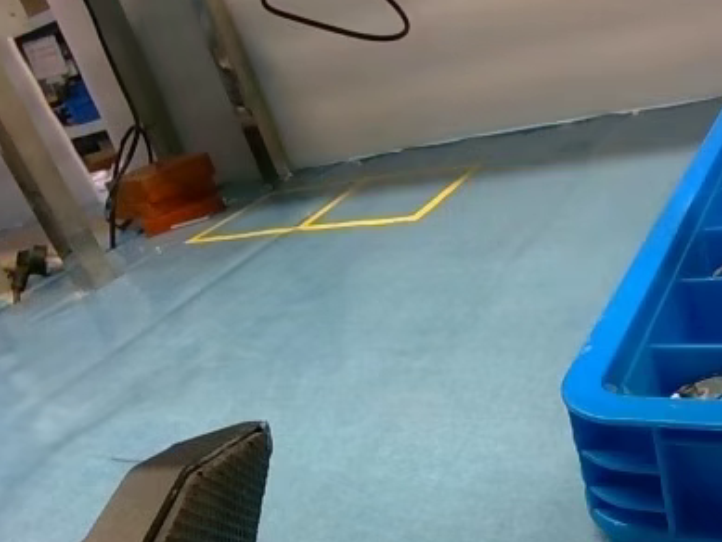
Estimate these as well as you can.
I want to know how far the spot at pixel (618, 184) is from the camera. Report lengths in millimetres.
553 millimeters

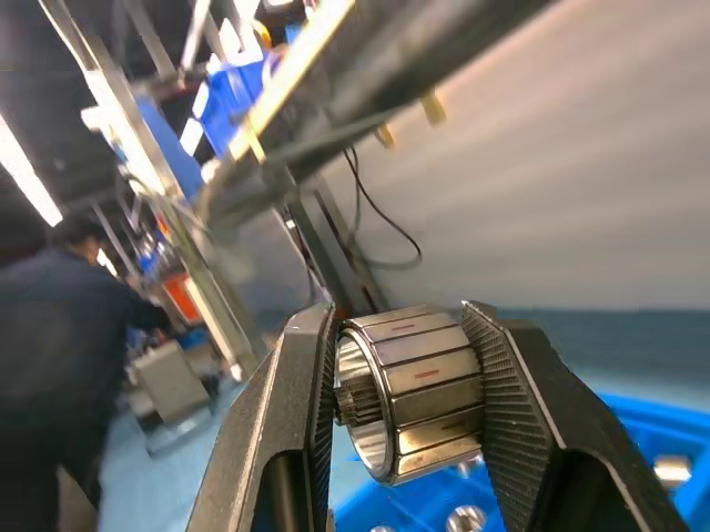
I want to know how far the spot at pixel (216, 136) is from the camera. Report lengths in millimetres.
660 millimeters

